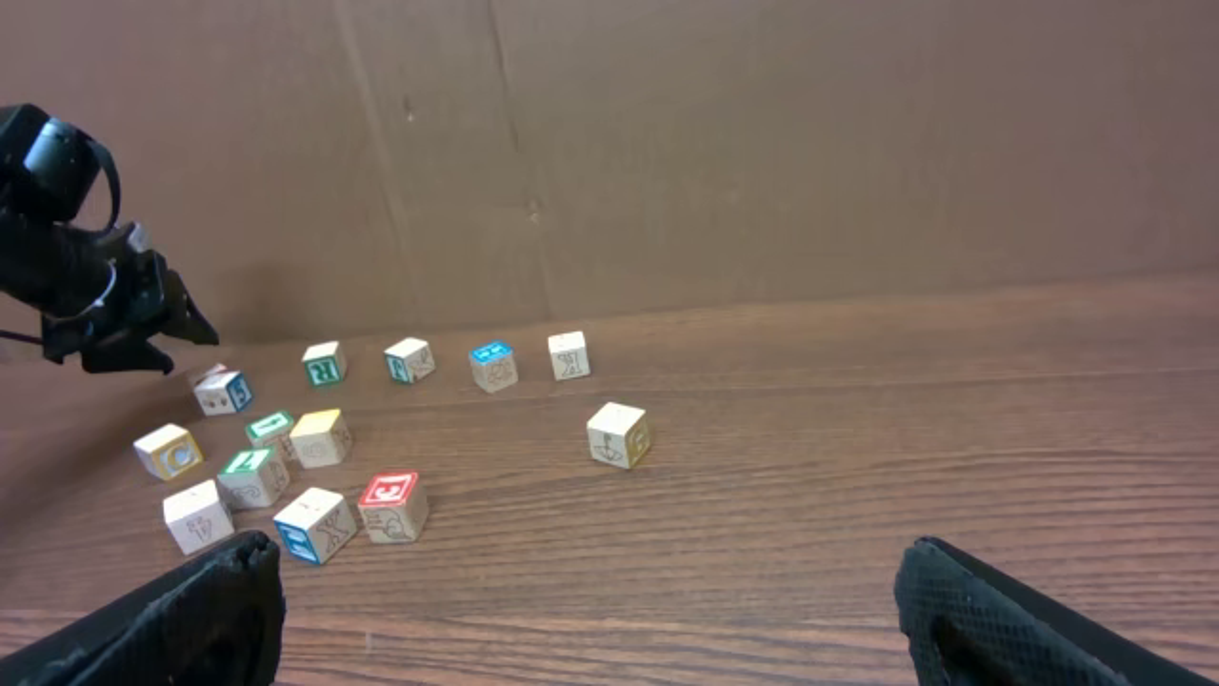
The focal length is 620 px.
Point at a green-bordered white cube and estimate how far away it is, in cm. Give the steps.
Location: (252, 477)
Edges: (240, 451), (267, 506)
Apparent span = √((267 - 240)² + (506 - 451)²) = 61 px
Real span ≈ 4.3 cm
Distance from the camera = focal length · real span / apparent span = 620 · 4.3 / 61 = 43.7 cm
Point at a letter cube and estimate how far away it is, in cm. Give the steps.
Location: (315, 523)
Edges: (288, 548), (345, 503)
Apparent span = √((345 - 288)² + (548 - 503)²) = 73 px
Real span ≈ 4.2 cm
Distance from the camera = focal length · real span / apparent span = 620 · 4.2 / 73 = 35.7 cm
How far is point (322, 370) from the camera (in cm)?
58.1
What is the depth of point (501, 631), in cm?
30.5
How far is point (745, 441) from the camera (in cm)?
41.4
